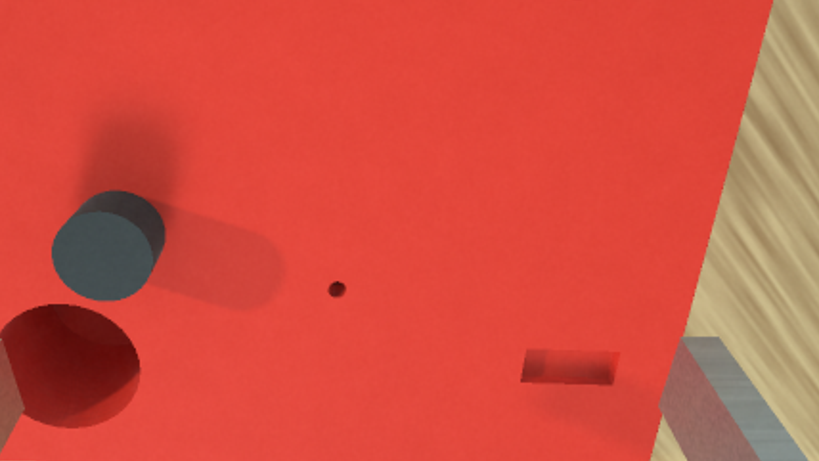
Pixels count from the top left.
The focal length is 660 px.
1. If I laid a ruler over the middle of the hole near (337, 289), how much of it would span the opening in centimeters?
0.5
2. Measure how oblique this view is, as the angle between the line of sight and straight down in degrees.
24
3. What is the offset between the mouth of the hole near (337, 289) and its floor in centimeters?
0.7
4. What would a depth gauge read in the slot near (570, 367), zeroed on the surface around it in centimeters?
0.3
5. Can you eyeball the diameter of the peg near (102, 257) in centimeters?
2.1
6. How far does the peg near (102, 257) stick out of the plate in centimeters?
1.4
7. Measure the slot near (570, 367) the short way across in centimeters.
1.0
